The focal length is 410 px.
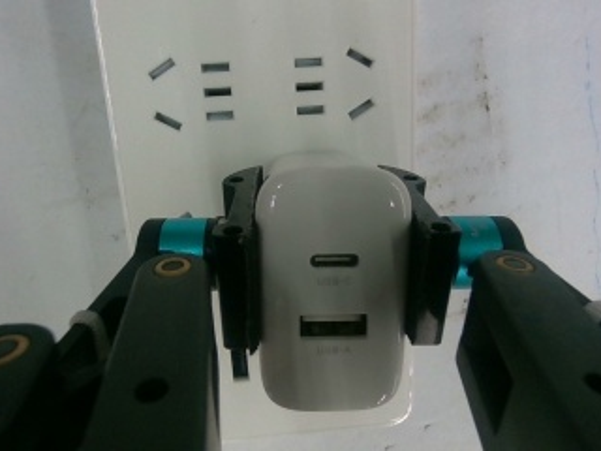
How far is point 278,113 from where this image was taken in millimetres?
112

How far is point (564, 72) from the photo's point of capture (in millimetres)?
146

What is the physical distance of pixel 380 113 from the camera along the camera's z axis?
0.11 meters

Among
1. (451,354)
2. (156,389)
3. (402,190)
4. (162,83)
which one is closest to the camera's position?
(156,389)

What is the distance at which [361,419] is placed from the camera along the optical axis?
0.416ft

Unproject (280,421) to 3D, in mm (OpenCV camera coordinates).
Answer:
(-6, 61, 125)

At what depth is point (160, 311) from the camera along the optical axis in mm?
64

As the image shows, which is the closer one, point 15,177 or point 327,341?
point 327,341

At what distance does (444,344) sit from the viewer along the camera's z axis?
0.17 m

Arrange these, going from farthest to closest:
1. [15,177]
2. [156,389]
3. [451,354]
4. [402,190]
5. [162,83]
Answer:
[451,354], [15,177], [162,83], [402,190], [156,389]

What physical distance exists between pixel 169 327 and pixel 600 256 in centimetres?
17.0

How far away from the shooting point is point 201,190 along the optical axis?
0.11 meters

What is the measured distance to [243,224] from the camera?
0.272 feet

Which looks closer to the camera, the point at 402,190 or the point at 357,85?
the point at 402,190

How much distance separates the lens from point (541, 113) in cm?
14.9

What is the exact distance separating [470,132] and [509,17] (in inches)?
1.56

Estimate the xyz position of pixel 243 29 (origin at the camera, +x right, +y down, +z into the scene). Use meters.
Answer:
(-0.015, -0.052, 0.107)

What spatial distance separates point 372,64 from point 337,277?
60 mm

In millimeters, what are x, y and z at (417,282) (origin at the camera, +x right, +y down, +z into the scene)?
(25, 12, 88)

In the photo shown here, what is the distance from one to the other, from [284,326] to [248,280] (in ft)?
0.05

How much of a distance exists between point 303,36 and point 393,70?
26 mm

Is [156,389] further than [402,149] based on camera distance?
No
